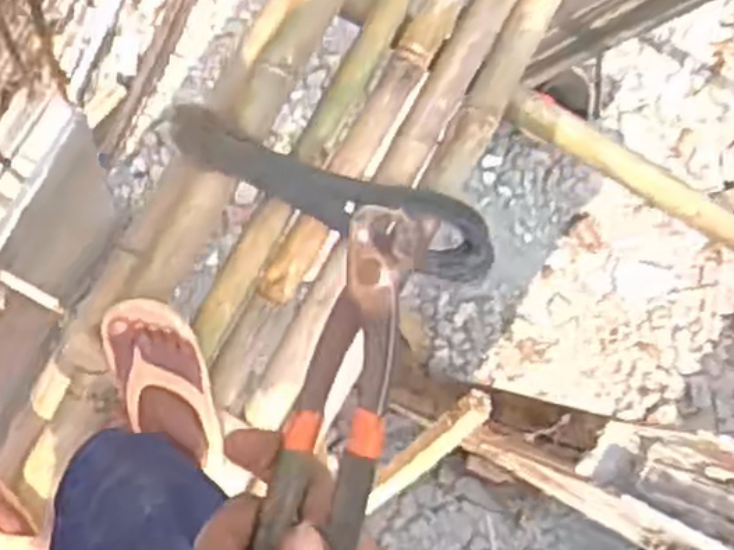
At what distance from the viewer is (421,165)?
1.313 meters

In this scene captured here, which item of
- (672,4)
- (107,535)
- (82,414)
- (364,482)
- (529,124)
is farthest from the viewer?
(672,4)

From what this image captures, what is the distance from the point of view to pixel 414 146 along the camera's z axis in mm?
1310

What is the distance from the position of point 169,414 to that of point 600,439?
0.660m

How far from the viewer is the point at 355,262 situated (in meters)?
0.393

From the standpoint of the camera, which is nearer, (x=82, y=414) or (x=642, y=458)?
(x=82, y=414)

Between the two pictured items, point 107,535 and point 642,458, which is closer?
point 107,535

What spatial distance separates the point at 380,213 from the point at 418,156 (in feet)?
3.068

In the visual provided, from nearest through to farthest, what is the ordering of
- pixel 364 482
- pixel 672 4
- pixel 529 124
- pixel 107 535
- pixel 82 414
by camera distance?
pixel 364 482, pixel 107 535, pixel 82 414, pixel 529 124, pixel 672 4

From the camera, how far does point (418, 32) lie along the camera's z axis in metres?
1.295

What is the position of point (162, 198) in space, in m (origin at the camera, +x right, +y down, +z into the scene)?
(-0.282, -0.105, 1.317)

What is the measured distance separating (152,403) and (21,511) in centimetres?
21.8

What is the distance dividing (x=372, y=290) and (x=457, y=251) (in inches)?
35.22

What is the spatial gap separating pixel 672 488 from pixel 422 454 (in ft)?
2.063

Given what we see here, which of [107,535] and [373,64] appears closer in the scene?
[107,535]

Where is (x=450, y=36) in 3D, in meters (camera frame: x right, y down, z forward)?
(0.110, -0.324, 1.338)

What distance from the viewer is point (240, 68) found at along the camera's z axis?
4.410 ft

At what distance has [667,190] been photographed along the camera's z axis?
1.426m

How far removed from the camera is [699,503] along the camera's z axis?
1.449 m

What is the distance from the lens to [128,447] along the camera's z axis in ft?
2.464

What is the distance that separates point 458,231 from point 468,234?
13 mm

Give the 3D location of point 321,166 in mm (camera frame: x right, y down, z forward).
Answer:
(-63, -143, 1284)

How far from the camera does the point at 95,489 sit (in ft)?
2.399
